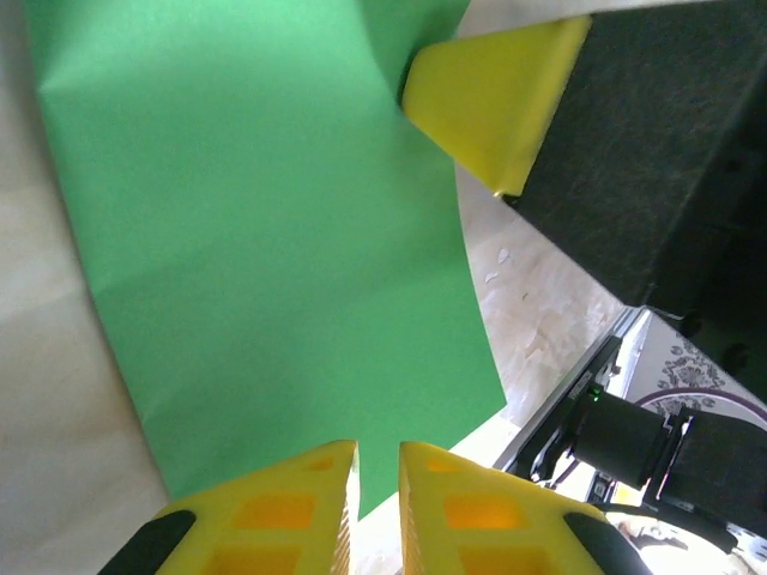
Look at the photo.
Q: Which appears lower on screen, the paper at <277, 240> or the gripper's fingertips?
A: the gripper's fingertips
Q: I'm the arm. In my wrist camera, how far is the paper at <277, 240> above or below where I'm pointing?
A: up: 3.9 cm
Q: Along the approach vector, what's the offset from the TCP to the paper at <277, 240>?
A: about 2.3 cm
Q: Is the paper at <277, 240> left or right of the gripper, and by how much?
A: left: 2.1 cm
